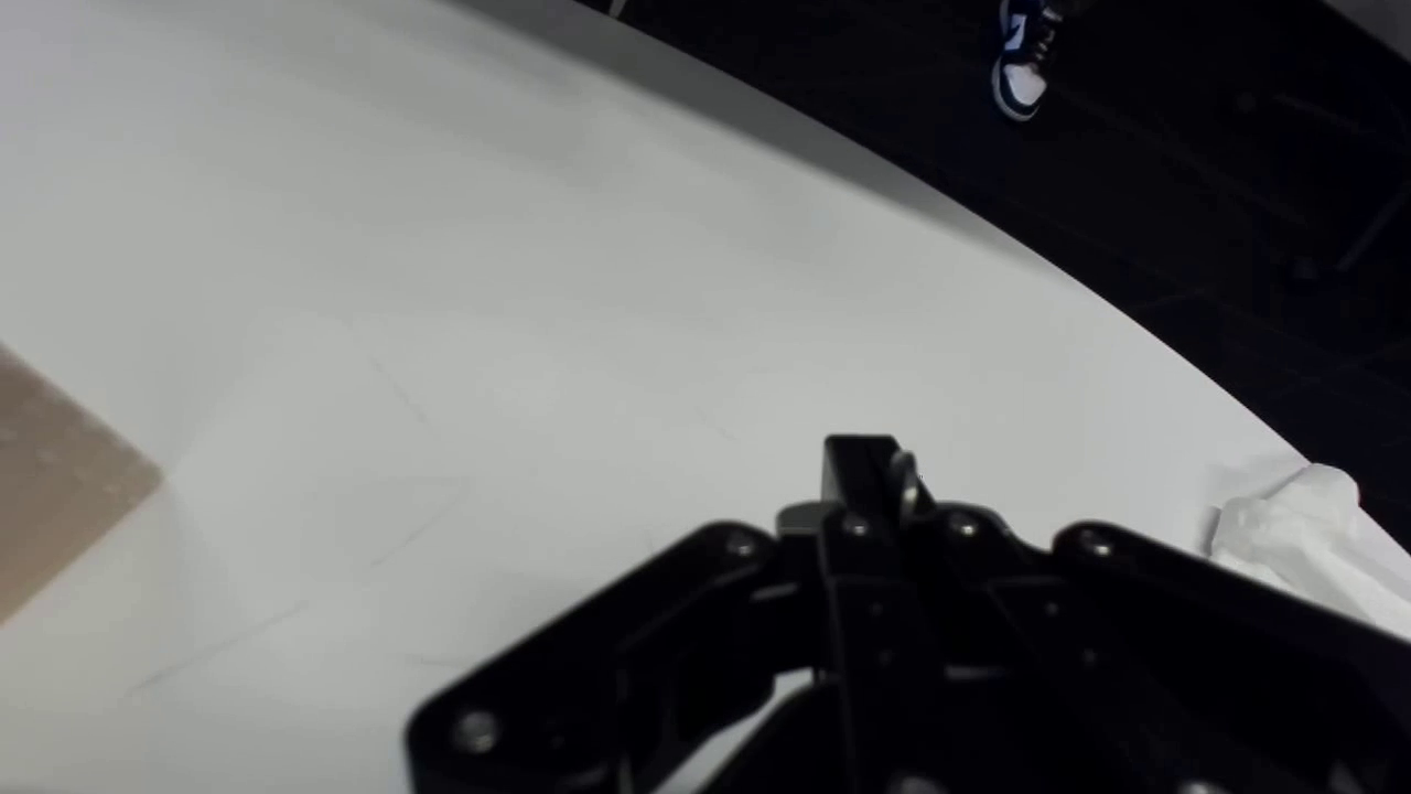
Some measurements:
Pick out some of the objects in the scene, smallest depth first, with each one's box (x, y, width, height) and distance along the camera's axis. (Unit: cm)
- brown cardboard box: [0, 346, 160, 275]; 14.2 cm
- white cloth: [1210, 464, 201, 173]; 32.0 cm
- black and white sneaker: [992, 0, 70, 121]; 146.7 cm

